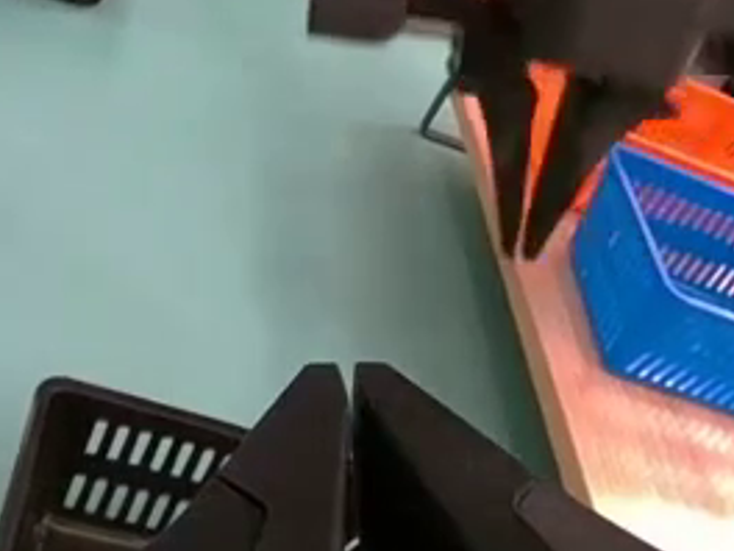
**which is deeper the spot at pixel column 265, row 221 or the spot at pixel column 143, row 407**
The spot at pixel column 265, row 221 is the more distant one.

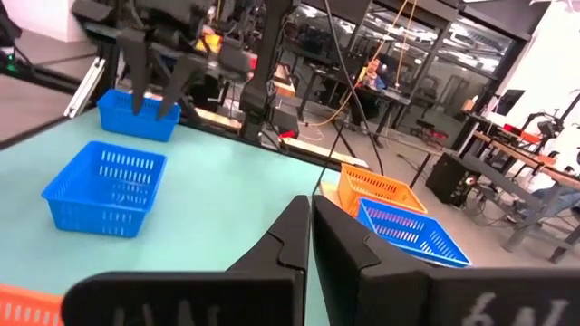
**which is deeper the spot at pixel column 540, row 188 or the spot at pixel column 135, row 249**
The spot at pixel column 540, row 188 is the more distant one.

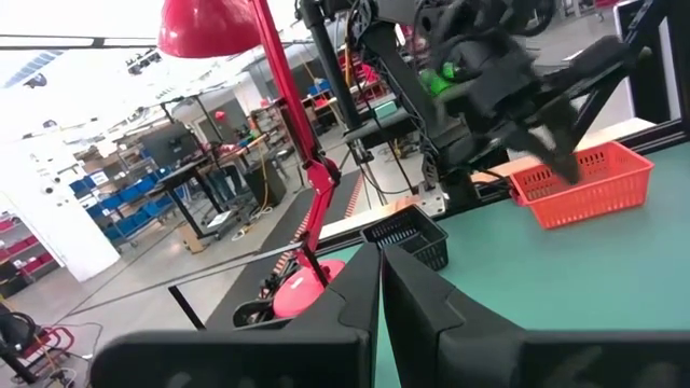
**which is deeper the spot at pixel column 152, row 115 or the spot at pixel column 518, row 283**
The spot at pixel column 152, row 115 is the more distant one.

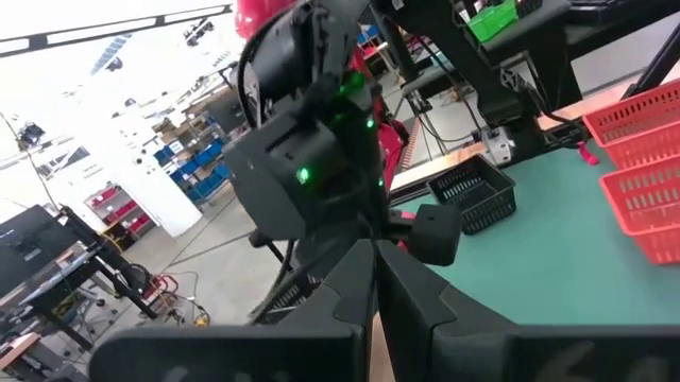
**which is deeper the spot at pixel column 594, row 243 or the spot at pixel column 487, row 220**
The spot at pixel column 487, row 220 is the more distant one.

